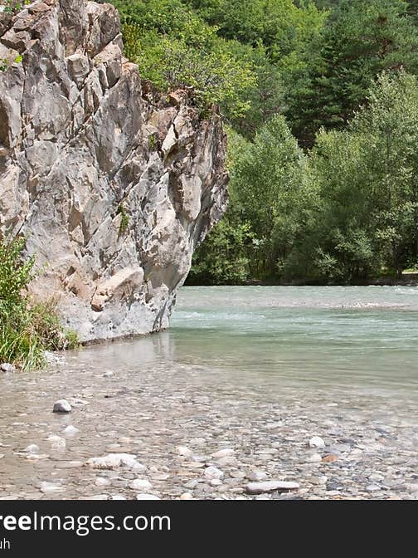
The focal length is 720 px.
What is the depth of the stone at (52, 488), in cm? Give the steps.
Edge pixels: (38, 487), (66, 488)
Physical size ≈ 19.4 cm
Size in the image = √((66 - 38)² + (488 - 487)²) = 28 px
Distance from the camera = focal length × physical size / size in the image = 720 × 19.4 / 28 = 498.9 cm
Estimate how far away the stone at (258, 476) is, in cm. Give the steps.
Edge pixels: (245, 476), (268, 476)
Physical size ≈ 17.4 cm
Size in the image = 268 - 245 = 23 px
Distance from the camera = focal length × physical size / size in the image = 720 × 17.4 / 23 = 544.7 cm
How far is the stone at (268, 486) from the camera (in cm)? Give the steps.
Edge pixels: (244, 489), (299, 484)
Physical size ≈ 40.0 cm
Size in the image = √((299 - 244)² + (489 - 484)²) = 55 px
Distance from the camera = focal length × physical size / size in the image = 720 × 40.0 / 55 = 523.6 cm
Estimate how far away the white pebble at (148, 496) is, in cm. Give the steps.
Edge pixels: (135, 497), (160, 498)
Physical size ≈ 17.3 cm
Size in the image = √((160 - 135)² + (498 - 497)²) = 25 px
Distance from the camera = focal length × physical size / size in the image = 720 × 17.3 / 25 = 498.2 cm
